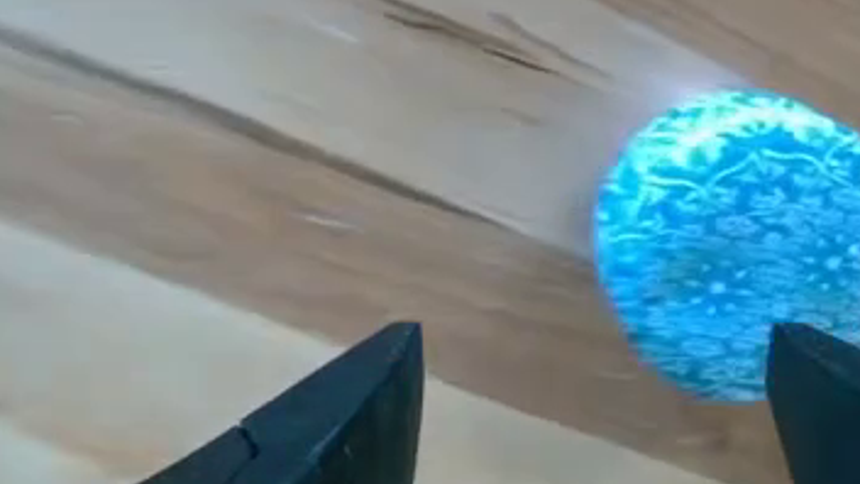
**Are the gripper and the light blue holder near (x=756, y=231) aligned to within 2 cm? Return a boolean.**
False

